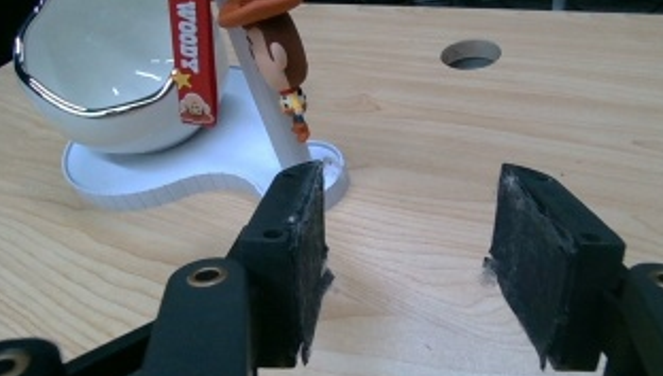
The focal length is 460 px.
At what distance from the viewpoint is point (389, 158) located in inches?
12.05

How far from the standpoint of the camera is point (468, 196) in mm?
265

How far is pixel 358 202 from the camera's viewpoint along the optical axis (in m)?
0.28

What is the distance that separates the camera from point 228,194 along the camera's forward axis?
1.042 ft

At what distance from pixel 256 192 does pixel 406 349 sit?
0.14m

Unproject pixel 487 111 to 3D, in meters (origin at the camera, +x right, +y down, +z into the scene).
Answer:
(0.111, -0.054, 0.318)

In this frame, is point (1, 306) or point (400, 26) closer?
point (1, 306)

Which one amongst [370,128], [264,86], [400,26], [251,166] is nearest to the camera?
[264,86]

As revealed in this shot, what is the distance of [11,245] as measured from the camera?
33.4cm

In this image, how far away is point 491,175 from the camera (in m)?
0.27

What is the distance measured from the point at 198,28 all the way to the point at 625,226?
0.23 metres

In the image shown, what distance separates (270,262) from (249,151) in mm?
256

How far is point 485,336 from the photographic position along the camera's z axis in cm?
20.3

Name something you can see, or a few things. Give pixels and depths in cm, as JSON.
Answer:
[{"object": "red strap lettered WOODY", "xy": [188, 26], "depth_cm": 20.9}]

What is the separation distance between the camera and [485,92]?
0.33 metres

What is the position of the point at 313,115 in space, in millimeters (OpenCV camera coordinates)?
(-13, -56, 363)

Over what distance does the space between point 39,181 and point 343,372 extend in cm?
30.7

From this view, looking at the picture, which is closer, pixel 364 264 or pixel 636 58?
pixel 364 264
